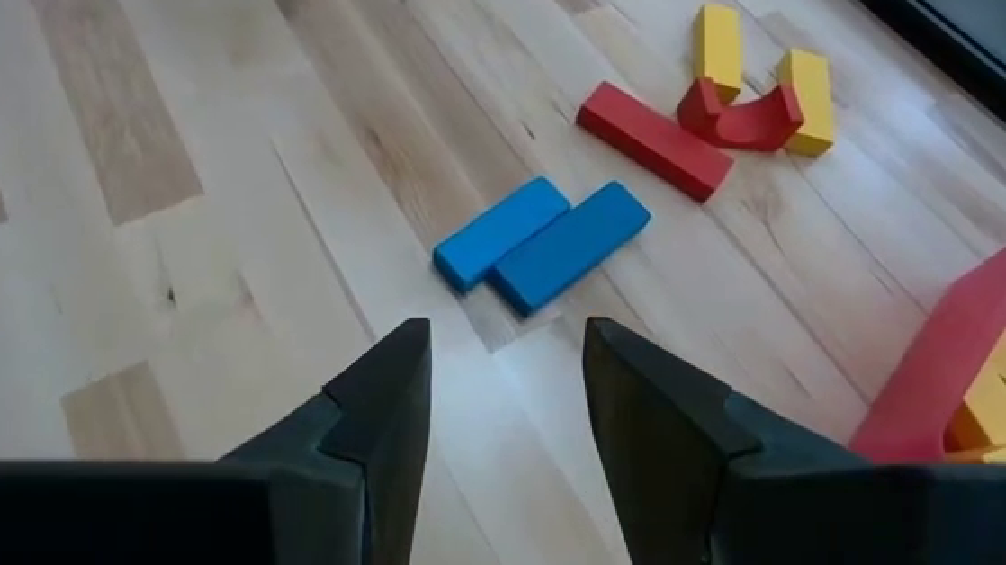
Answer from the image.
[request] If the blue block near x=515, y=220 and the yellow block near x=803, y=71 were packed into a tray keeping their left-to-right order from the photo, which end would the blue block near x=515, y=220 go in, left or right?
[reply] left
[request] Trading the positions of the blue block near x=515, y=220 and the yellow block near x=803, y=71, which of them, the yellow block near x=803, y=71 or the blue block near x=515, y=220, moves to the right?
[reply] the blue block
